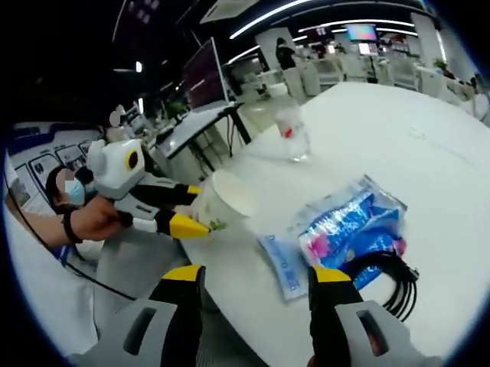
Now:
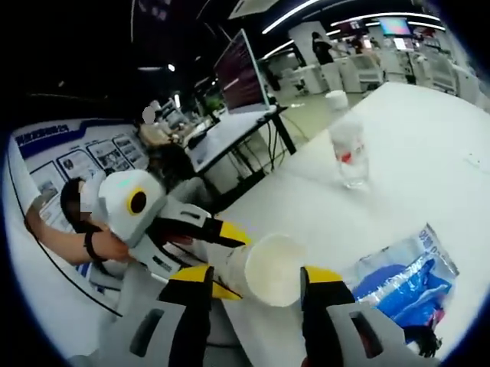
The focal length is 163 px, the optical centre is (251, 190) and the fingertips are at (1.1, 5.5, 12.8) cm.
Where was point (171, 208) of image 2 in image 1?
[149, 179]
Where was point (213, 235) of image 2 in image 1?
[182, 194]
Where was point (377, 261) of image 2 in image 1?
[322, 206]
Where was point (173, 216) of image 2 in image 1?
[151, 183]
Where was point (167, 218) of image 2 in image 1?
[146, 184]
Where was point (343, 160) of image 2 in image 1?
[286, 136]
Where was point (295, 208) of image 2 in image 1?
[249, 180]
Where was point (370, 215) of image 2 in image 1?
[313, 176]
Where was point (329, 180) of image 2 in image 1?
[278, 158]
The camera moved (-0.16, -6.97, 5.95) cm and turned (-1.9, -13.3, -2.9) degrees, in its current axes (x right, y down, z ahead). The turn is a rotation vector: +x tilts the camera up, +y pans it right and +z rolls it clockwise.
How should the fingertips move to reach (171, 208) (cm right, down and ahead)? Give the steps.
Same point in image 1: (149, 179)
Lens distortion: too large to triangulate
Depth ≈ 18.3 cm
Right of the camera ≈ -9.9 cm
Down from the camera ≈ 2.2 cm
Offset = (right, down, depth) − fingertips = (-9.9, 2.2, 18.3) − (1.1, 5.5, 12.8) = (-11.0, -3.3, 5.5) cm
If I closed now, would that point be between the fingertips? no
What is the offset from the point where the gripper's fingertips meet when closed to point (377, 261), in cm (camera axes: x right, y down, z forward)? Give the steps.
Same point in image 1: (322, 206)
Lens distortion: too large to triangulate
Depth ≈ 15.1 cm
Right of the camera ≈ 16.5 cm
Down from the camera ≈ 9.4 cm
Offset = (right, down, depth) − fingertips = (16.5, 9.4, 15.1) − (1.1, 5.5, 12.8) = (15.4, 3.9, 2.3) cm
If I closed now, would that point be between the fingertips? no
